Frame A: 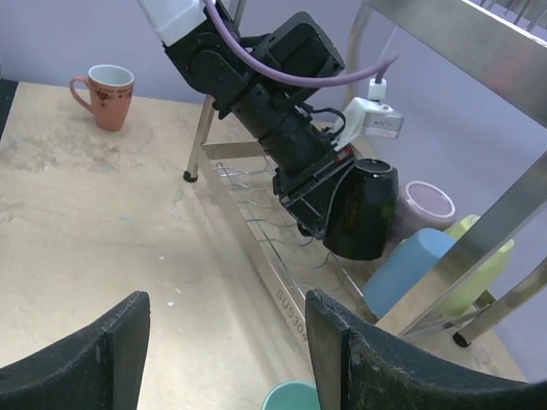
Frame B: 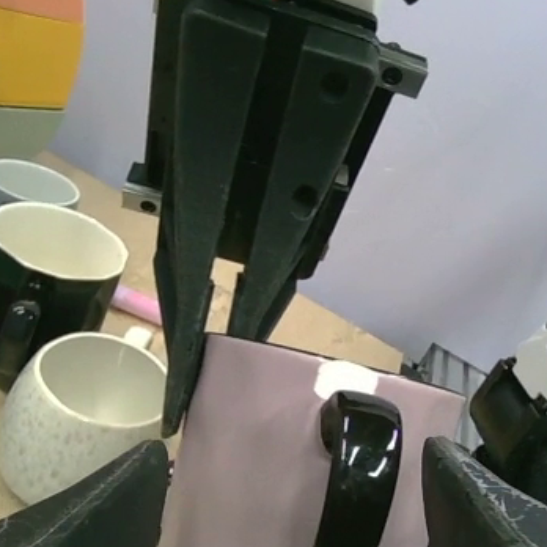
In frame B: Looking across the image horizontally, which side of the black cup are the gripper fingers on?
Right
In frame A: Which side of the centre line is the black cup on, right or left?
Right
